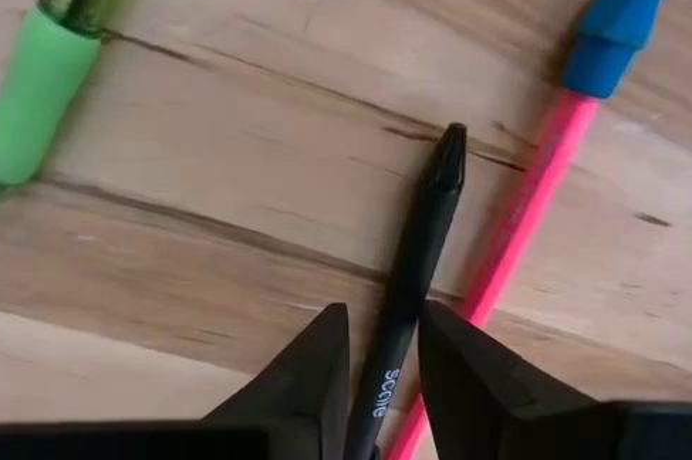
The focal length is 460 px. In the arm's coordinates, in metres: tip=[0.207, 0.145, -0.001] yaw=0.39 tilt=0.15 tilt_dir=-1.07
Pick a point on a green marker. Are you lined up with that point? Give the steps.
Green marker: at (34, 90)
Going straight down, the gripper lands at: (377, 295)
Error right in the picture ≈ -0.066 m
Error up in the picture ≈ 0.052 m
Picture right, in the arm's axes = (cos(yaw), sin(yaw)) = (cos(0.39), sin(0.39)) = (0.925, 0.380)
Picture up, in the arm's axes = (-sin(yaw), cos(yaw)) = (-0.380, 0.925)
Move = error right · picture right + error up · picture up = -0.066 · (0.925, 0.380) + 0.052 · (-0.380, 0.925) = (-0.081, 0.023) m
New position = tip + move = (0.207, 0.145) + (-0.081, 0.023) = (0.126, 0.168) m
Distance to move = √((-0.081)² + 0.023²) = 0.084 m
Lined up (within 0.02 m)? 0.084 ≥ 0.02, so no
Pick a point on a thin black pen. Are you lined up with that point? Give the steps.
Thin black pen: at (412, 274)
Going straight down, the gripper lands at: (377, 295)
Error right in the picture ≈ 0.008 m
Error up in the picture ≈ 0.007 m
Picture right, in the arm's axes = (cos(yaw), sin(yaw)) = (cos(0.39), sin(0.39)) = (0.925, 0.380)
Picture up, in the arm's axes = (-sin(yaw), cos(yaw)) = (-0.380, 0.925)
Move = error right · picture right + error up · picture up = 0.008 · (0.925, 0.380) + 0.007 · (-0.380, 0.925) = (0.005, 0.010) m
New position = tip + move = (0.207, 0.145) + (0.005, 0.010) = (0.212, 0.155) m
Distance to move = √(0.005² + 0.010²) = 0.011 m
Lined up (within 0.02 m)? 0.011 < 0.02, so yes
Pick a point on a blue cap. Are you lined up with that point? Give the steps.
Blue cap: at (604, 51)
Going straight down, the gripper lands at: (377, 295)
Error right in the picture ≈ 0.041 m
Error up in the picture ≈ 0.058 m
Picture right, in the arm's axes = (cos(yaw), sin(yaw)) = (cos(0.39), sin(0.39)) = (0.925, 0.380)
Picture up, in the arm's axes = (-sin(yaw), cos(yaw)) = (-0.380, 0.925)
Move = error right · picture right + error up · picture up = 0.041 · (0.925, 0.380) + 0.058 · (-0.380, 0.925) = (0.016, 0.069) m
New position = tip + move = (0.207, 0.145) + (0.016, 0.069) = (0.223, 0.214) m
Distance to move = √(0.016² + 0.069²) = 0.071 m
Lined up (within 0.02 m)? 0.071 ≥ 0.02, so no
